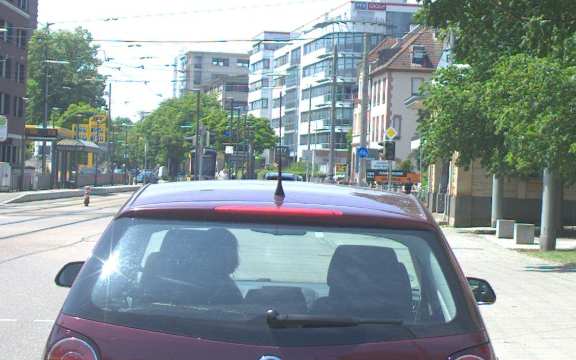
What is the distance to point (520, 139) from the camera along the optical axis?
4251cm

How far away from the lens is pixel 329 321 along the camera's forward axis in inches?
270

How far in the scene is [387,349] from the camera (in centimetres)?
554

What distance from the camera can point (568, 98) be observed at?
40919mm

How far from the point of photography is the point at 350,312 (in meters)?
5.91

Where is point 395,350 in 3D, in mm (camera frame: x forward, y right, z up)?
(5595, 332, -524)

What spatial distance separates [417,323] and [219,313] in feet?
2.31

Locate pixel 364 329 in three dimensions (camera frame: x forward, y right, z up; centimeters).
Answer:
(566, 24, -46)

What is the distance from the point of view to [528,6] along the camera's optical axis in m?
29.5

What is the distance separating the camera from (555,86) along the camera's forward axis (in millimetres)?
41571

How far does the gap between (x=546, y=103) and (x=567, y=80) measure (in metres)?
1.38

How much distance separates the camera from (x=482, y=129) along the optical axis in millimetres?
53297

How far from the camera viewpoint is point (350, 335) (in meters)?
5.56

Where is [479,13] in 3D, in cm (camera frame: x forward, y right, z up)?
(2966, 313, 271)
